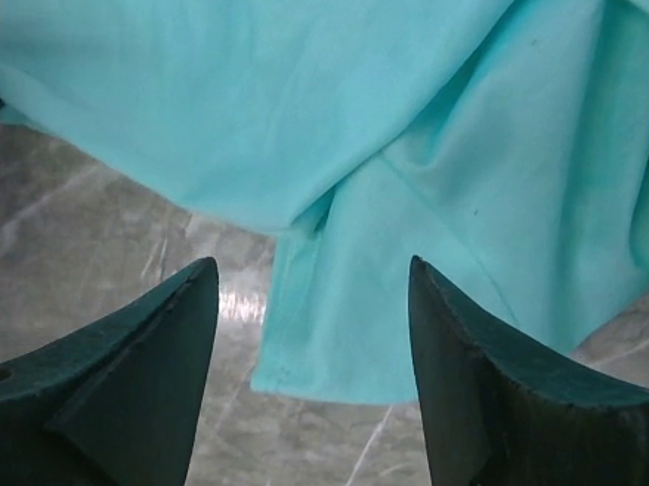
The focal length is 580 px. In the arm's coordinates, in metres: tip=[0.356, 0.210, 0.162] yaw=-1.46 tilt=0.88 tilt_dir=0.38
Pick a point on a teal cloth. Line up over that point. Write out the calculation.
Teal cloth: at (501, 64)
Going straight down, the gripper lands at: (399, 235)
Gap right in the picture ≈ 0.042 m
Gap up in the picture ≈ 0.071 m
Picture right, in the arm's axes = (cos(yaw), sin(yaw)) = (cos(-1.46), sin(-1.46)) = (0.111, -0.994)
Picture up, in the arm's axes = (-sin(yaw), cos(yaw)) = (0.994, 0.111)
Move = gap right × picture right + gap up × picture up = 0.042 × (0.111, -0.994) + 0.071 × (0.994, 0.111) = (0.075, -0.034) m
Goal = tip + move = (0.356, 0.210) + (0.075, -0.034) = (0.431, 0.176) m
Distance to move = √(0.075² + (-0.034)²) = 0.082 m
Lined up before moving (within 0.02 m)? 0.082 ≥ 0.02, so no
